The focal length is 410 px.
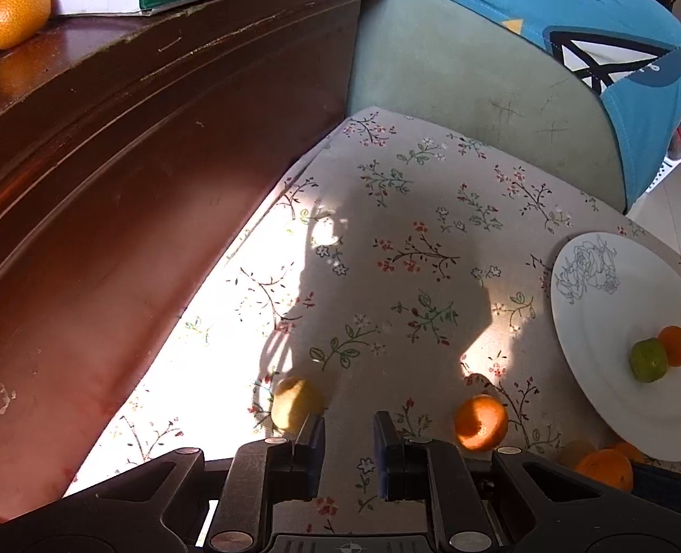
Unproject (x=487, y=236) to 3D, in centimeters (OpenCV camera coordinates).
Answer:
(11.5, -3.3, 30.6)

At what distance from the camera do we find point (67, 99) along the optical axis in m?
0.10

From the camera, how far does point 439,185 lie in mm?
336

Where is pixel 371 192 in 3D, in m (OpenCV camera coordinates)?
(0.024, -0.067, 0.316)

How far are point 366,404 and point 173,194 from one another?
0.15m

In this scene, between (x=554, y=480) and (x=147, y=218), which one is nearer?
(x=554, y=480)

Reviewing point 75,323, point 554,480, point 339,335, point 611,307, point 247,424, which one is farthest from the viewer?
point 611,307

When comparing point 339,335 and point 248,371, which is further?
point 339,335

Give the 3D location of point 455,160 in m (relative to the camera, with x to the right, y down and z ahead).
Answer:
(0.104, -0.109, 0.356)

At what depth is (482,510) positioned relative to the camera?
64 mm

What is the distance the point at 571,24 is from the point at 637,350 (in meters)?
0.27

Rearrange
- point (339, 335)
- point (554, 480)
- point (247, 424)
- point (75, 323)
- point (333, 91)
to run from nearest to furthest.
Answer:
point (554, 480)
point (75, 323)
point (247, 424)
point (339, 335)
point (333, 91)

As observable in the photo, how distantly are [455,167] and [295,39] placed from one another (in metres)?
0.18

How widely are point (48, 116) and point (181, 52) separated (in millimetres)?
63

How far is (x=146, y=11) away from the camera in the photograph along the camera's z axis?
0.376 feet

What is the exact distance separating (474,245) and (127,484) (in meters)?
0.28

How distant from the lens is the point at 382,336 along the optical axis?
0.25m

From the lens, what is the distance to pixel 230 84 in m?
0.20

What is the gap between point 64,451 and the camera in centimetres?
16.4

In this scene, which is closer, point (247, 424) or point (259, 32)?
point (259, 32)

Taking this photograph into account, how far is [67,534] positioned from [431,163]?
1.181 feet

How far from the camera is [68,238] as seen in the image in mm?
137

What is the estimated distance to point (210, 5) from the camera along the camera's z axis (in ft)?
0.43
